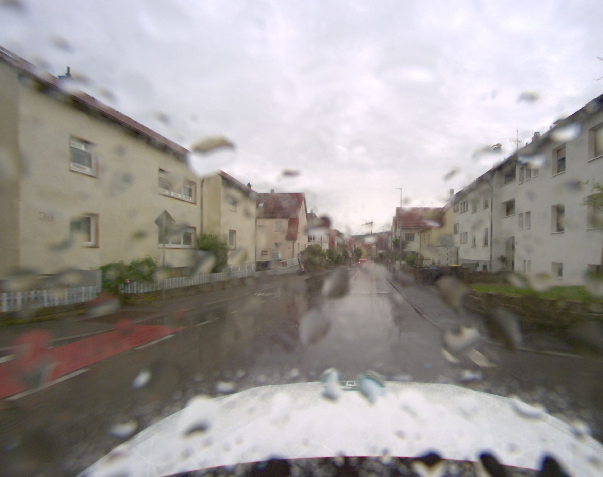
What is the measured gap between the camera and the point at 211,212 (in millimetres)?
23773

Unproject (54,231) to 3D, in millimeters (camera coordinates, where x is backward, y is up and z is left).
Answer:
(-13127, 214, 8504)

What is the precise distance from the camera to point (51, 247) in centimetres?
1301

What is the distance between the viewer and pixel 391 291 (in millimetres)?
15818

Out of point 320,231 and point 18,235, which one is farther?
point 320,231

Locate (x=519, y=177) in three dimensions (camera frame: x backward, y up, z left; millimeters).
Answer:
(-17738, 3529, -12780)

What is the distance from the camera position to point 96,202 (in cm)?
1491

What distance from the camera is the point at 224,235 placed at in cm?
2412

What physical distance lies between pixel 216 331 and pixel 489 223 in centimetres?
2010

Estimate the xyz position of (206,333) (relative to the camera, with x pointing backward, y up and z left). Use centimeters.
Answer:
(-2314, -635, 618)

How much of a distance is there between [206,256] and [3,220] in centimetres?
1036

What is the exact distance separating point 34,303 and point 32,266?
5.03m

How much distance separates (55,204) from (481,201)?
24080 mm

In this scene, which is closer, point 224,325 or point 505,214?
point 505,214

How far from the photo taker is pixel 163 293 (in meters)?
12.2

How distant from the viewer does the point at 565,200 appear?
1319 centimetres

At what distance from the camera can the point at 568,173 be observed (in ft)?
42.7

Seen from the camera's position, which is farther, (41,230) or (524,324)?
(41,230)

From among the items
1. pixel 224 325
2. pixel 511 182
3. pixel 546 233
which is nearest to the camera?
pixel 546 233

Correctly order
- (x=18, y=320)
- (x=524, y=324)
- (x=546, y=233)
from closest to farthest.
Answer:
(x=524, y=324) < (x=18, y=320) < (x=546, y=233)

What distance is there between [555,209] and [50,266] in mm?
20856

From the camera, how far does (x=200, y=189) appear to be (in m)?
23.0

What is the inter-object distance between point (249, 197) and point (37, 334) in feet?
73.3
